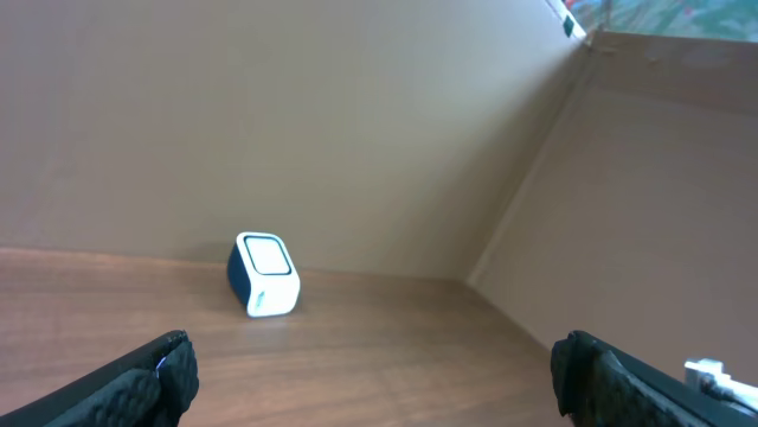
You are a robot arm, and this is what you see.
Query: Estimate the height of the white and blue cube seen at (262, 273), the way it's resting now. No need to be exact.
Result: approximately 9 cm
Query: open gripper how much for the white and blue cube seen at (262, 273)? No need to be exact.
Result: approximately 11 cm
